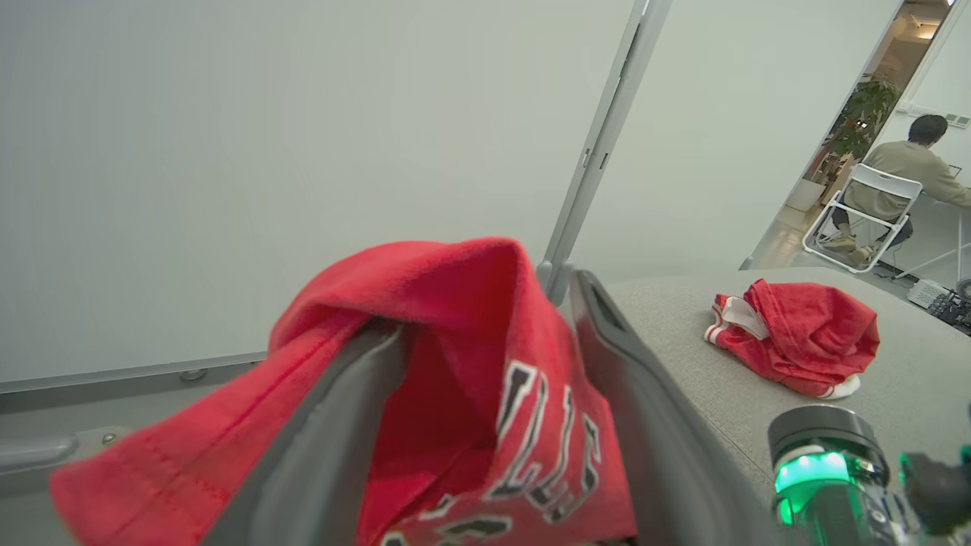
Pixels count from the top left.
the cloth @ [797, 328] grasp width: 0.1 m
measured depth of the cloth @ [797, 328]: 0.4 m
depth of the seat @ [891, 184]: 2.2 m
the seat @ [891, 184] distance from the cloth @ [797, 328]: 2.8 m
